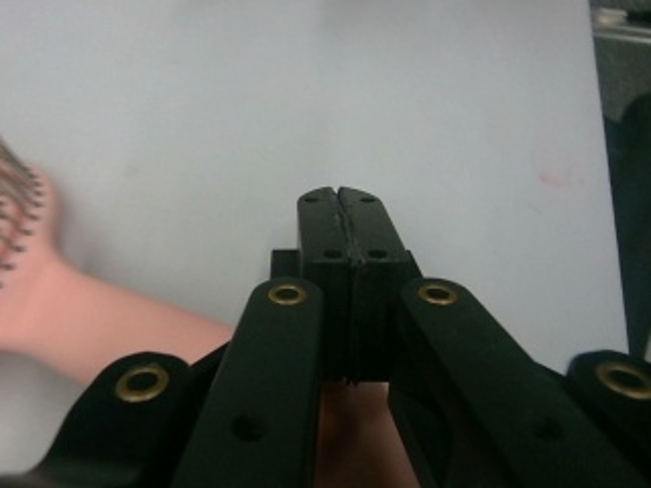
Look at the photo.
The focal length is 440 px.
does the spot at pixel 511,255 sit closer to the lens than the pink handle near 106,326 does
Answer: no
